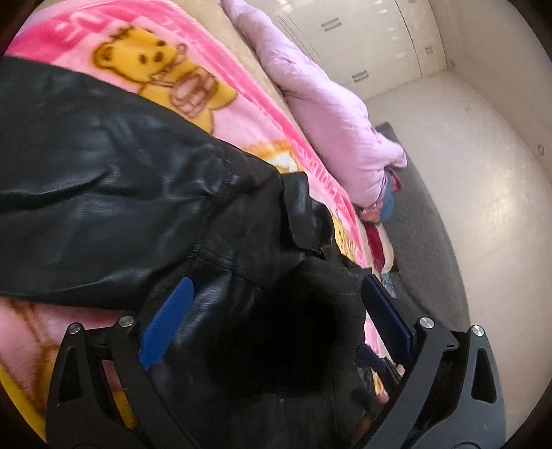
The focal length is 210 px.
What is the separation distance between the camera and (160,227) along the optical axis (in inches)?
4.67

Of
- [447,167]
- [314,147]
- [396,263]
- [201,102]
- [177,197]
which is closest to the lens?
[177,197]

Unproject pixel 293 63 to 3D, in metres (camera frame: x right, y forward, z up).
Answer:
(0.070, 0.666, 0.612)

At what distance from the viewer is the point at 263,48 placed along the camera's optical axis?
2.182 ft

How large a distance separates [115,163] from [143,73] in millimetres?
146

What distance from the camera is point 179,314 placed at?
0.289ft

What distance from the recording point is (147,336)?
0.194 feet

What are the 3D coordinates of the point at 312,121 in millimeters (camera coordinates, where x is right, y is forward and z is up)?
(139, 746, 376)

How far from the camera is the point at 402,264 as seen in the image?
4.181 ft

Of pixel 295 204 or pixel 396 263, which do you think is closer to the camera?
pixel 295 204

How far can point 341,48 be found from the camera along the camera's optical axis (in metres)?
1.764

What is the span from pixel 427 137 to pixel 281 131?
2110mm

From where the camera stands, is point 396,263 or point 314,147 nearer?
point 314,147

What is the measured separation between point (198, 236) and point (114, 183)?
7.2cm

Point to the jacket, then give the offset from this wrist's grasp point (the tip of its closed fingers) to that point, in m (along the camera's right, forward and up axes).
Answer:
(104,193), offset (-0.100, -0.037, 0.050)

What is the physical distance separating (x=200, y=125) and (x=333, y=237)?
31.1cm

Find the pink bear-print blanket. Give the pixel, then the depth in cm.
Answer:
(145,66), 16.1 cm

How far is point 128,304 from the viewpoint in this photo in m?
0.085

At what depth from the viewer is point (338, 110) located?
67.8 centimetres
